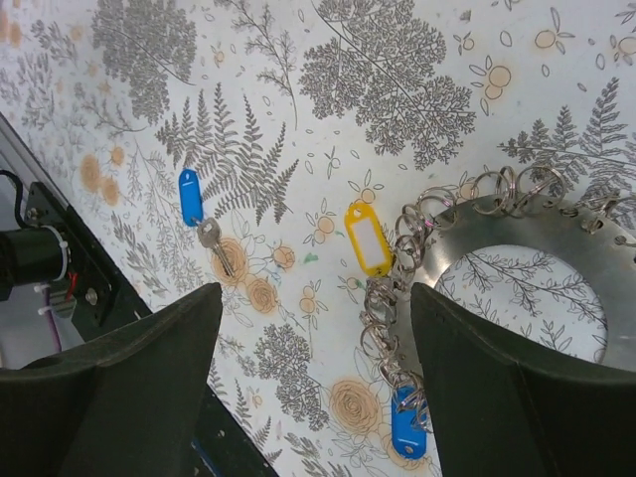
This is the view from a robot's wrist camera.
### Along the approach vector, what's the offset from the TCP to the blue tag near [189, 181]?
about 0.169 metres

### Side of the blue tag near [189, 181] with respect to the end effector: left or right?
left

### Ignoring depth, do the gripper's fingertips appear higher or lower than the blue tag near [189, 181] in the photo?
lower

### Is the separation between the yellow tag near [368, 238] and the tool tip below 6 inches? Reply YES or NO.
YES

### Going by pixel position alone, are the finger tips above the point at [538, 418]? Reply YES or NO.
YES

